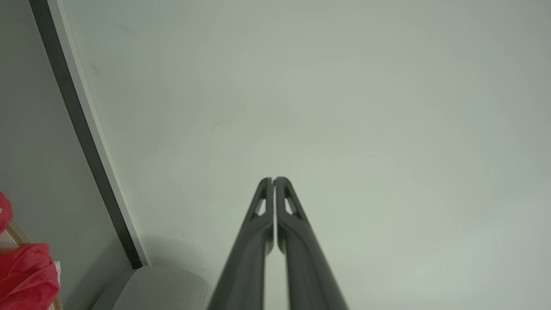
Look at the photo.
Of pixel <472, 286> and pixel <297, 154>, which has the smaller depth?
pixel <297, 154>

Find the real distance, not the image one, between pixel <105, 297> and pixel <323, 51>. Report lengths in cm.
83.6 cm

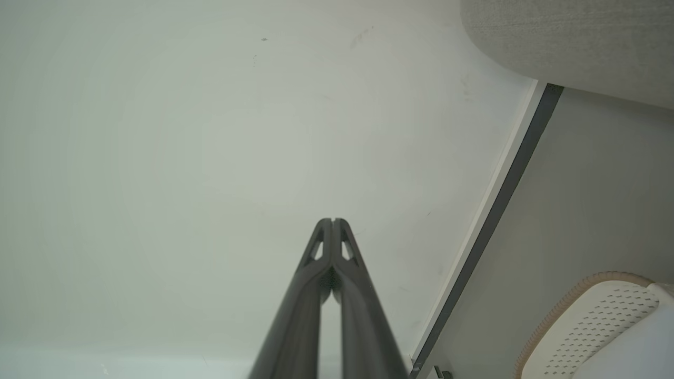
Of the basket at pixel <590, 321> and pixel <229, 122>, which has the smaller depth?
the basket at pixel <590, 321>

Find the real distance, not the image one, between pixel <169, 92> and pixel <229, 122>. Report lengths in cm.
11.5 cm

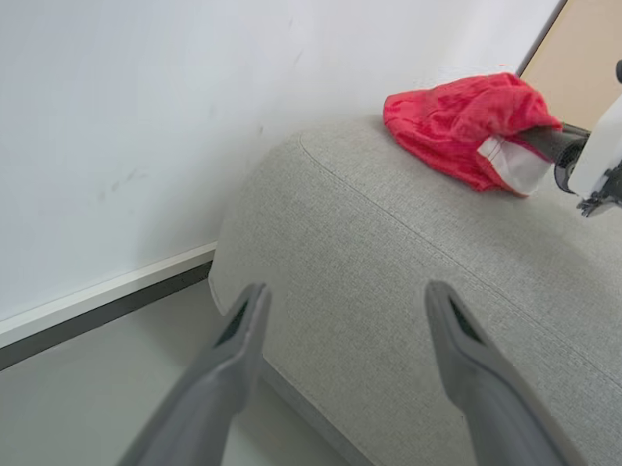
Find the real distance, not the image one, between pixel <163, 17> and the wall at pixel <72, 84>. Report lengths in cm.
9.6 cm

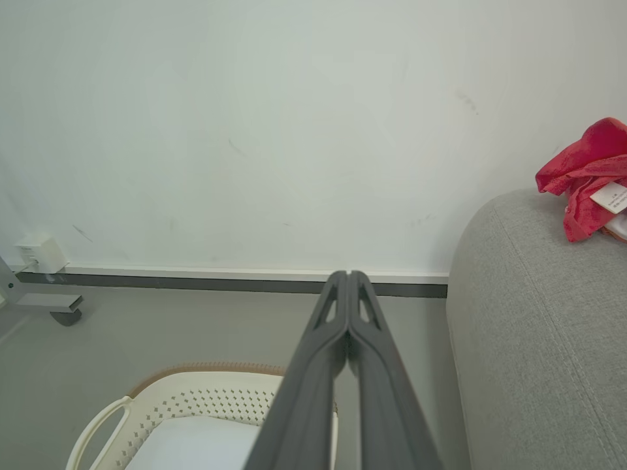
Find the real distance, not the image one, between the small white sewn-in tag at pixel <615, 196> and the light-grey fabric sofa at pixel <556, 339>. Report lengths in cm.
15.0 cm

